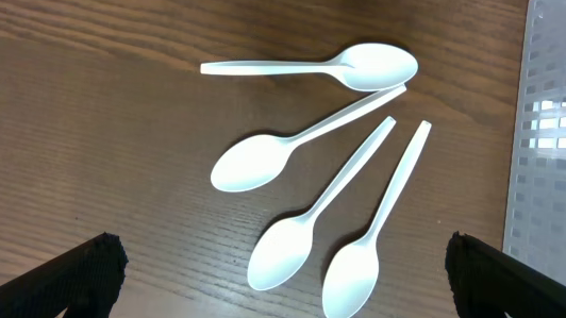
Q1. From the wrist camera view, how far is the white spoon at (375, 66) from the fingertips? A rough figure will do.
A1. 21 centimetres.

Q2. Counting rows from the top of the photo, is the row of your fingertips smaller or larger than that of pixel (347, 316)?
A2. Smaller.

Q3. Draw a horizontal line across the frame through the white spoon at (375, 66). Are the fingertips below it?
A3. Yes.

